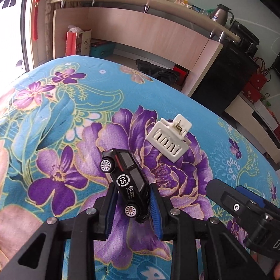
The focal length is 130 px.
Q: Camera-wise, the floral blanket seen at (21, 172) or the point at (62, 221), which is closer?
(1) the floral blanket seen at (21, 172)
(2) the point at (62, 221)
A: 2
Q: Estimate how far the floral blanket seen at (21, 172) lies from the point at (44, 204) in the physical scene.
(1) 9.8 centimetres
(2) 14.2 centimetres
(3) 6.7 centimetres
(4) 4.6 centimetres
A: 4
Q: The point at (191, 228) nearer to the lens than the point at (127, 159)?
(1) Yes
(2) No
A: 1
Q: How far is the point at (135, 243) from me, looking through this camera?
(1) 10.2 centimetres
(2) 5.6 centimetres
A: 1
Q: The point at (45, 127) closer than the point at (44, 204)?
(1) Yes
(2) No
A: 2
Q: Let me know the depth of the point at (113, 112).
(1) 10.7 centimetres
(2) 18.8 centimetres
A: 2
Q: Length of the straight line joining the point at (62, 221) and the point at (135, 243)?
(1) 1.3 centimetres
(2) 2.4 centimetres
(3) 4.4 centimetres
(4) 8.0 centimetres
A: 4
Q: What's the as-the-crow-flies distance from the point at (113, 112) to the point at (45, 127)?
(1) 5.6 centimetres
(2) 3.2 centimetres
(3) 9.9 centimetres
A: 3
